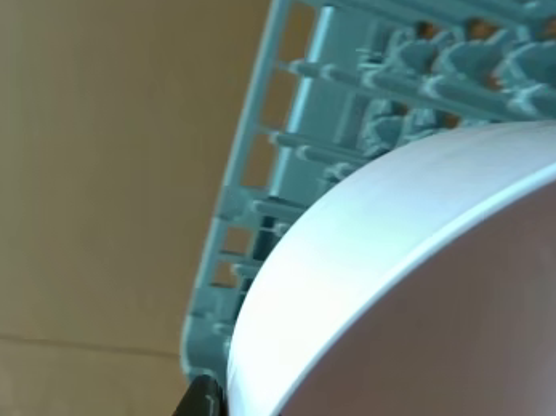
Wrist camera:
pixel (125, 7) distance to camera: 46.9 cm.
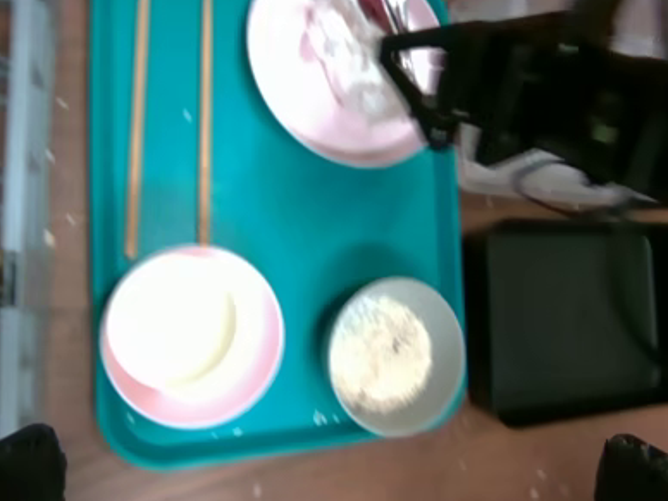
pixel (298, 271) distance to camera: 45.4 cm.
